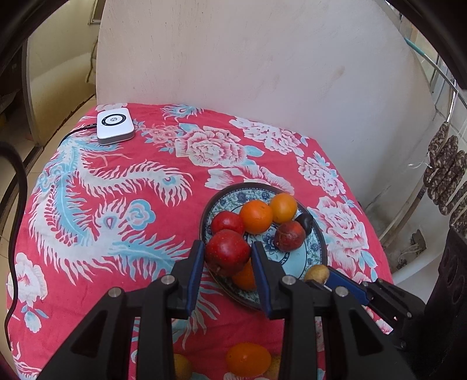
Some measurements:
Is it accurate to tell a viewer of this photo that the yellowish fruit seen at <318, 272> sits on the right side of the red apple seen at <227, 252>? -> yes
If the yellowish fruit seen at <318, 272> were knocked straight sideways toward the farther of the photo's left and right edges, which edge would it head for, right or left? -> left
